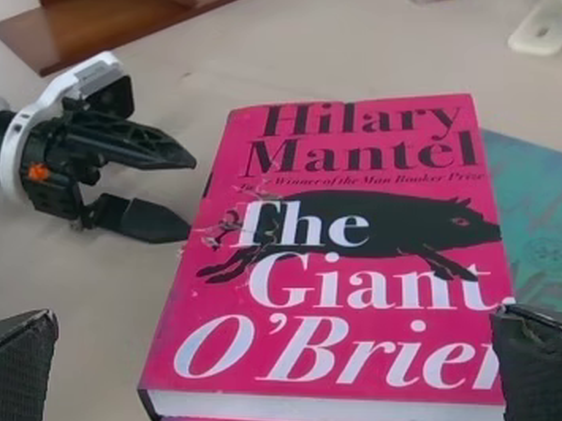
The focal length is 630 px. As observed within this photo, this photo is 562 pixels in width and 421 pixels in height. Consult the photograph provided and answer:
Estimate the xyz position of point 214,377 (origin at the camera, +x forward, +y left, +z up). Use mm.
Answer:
(250, 27, -69)

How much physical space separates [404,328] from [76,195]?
214 mm

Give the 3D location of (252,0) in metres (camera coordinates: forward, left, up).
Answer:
(0.677, 0.032, 0.222)

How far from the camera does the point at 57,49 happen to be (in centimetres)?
62.9

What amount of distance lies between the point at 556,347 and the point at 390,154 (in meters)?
0.281

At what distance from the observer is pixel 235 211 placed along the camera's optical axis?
33.2cm

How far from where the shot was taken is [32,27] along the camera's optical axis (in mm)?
680

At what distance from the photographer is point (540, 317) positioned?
0.090 m

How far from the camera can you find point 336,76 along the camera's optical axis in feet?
1.775

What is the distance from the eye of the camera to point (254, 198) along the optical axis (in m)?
0.344

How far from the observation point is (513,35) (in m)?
0.556

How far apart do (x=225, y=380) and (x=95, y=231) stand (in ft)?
0.660

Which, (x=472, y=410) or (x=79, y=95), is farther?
(x=79, y=95)

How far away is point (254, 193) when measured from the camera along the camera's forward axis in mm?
348

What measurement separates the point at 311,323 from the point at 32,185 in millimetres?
199

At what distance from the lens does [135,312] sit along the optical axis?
354mm

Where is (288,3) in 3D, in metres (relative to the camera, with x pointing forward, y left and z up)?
(0.664, -0.007, 0.213)

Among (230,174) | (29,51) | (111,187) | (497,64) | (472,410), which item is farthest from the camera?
(29,51)

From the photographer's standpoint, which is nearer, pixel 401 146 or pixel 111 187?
pixel 401 146

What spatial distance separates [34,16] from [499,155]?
550 mm

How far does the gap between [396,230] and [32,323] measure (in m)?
0.239

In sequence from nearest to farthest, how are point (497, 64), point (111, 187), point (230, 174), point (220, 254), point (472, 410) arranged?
point (472, 410) < point (220, 254) < point (230, 174) < point (111, 187) < point (497, 64)

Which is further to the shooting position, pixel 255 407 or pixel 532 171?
pixel 532 171
